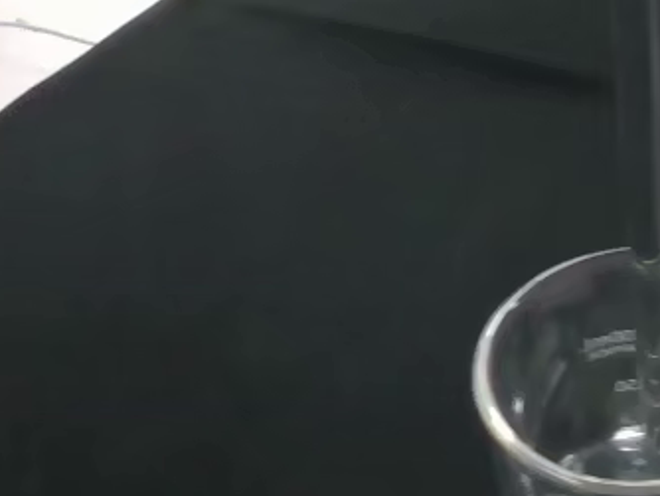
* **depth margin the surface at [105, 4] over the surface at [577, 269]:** 1899 mm
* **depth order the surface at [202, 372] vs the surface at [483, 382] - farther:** the surface at [202, 372]
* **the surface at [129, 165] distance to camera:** 505 mm
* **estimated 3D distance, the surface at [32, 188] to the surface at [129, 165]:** 39 mm
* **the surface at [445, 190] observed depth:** 448 mm
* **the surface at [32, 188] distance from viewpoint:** 506 mm
